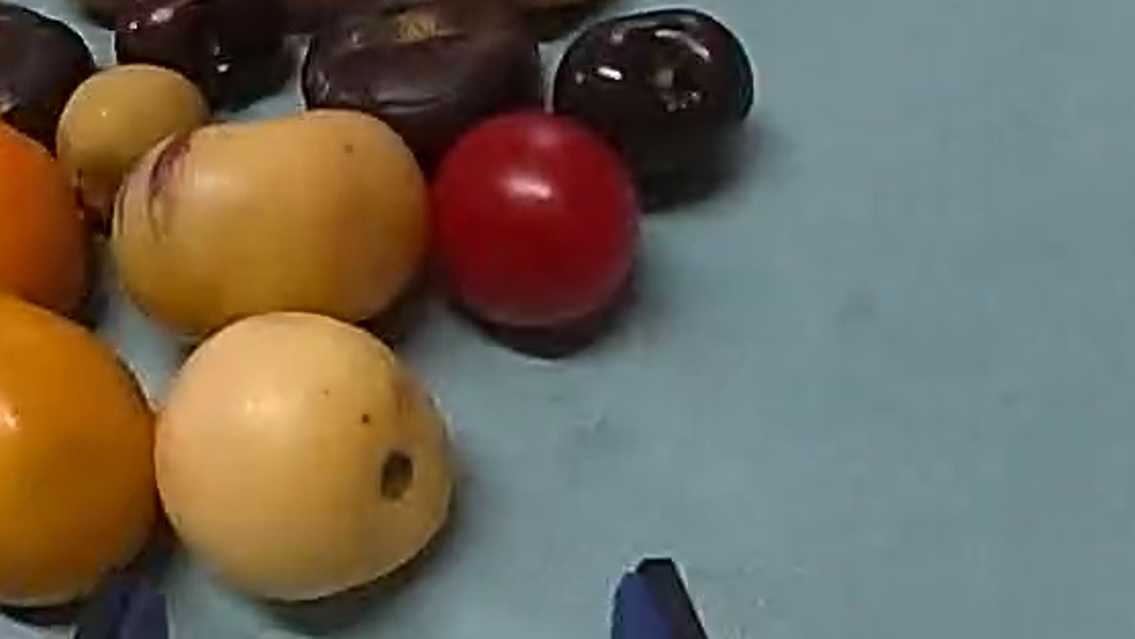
distance camera to the pale yellow fruit at pixel (x=303, y=452): 148 mm.
width of the pale yellow fruit at pixel (x=303, y=452) in scene: 36 mm.
